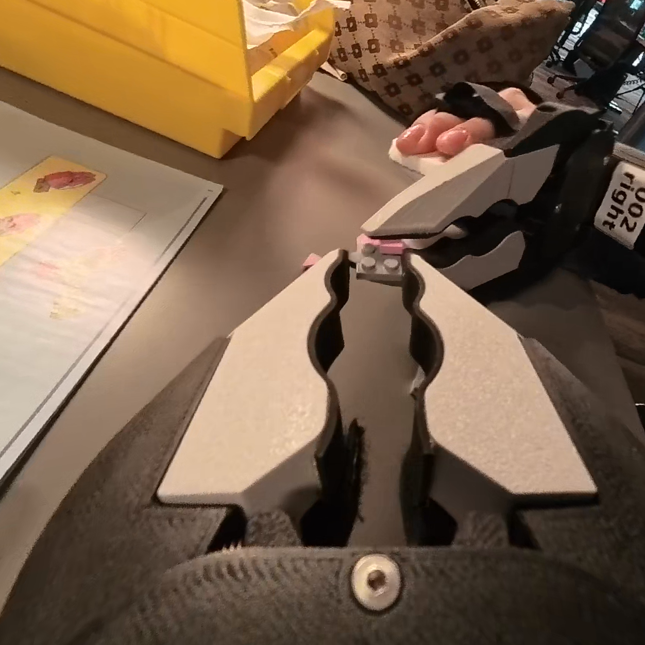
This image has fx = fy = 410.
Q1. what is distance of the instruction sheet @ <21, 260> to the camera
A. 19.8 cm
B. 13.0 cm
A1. A

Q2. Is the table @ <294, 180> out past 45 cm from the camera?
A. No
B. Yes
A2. A

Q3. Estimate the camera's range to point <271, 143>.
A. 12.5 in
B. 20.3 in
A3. A

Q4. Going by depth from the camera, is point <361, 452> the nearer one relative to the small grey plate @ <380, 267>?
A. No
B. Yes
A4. A

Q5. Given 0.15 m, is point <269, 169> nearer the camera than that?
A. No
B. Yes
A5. A

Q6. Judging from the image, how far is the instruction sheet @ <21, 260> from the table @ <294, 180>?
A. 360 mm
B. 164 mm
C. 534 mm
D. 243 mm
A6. B

